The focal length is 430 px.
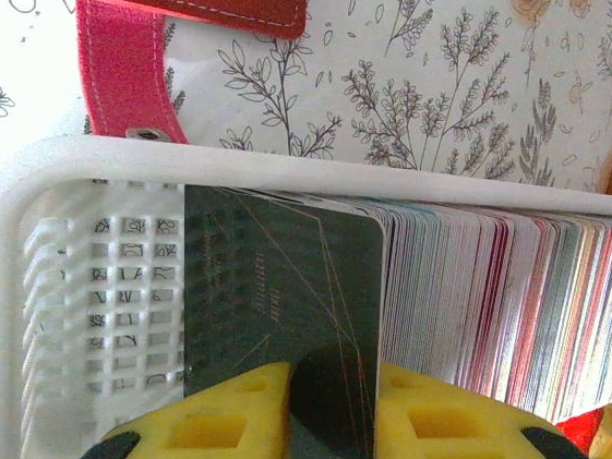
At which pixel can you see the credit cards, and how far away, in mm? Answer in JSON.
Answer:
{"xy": [494, 288], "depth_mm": 117}

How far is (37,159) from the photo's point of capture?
80 mm

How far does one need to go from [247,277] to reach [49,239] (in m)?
0.056

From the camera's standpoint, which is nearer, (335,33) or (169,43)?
(169,43)

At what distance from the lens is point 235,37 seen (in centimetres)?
13.0

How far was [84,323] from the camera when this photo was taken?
126mm

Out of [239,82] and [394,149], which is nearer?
[239,82]

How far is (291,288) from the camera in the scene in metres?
0.090

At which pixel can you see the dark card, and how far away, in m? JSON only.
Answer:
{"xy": [288, 276], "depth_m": 0.090}

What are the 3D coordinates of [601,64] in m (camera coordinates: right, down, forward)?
(0.159, -0.089, 0.219)

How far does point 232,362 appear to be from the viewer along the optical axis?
0.115 metres

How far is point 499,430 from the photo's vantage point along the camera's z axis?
0.203 feet

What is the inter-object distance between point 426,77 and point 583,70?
4.30 inches

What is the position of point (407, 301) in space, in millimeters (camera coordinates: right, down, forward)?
(23, 16, 97)

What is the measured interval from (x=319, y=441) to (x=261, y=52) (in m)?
0.111

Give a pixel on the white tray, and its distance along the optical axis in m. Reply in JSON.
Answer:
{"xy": [103, 288], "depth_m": 0.126}

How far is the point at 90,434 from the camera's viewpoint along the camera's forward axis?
13.6 cm

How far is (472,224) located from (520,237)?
0.025m

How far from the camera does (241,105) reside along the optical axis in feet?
0.446

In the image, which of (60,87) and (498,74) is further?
(498,74)
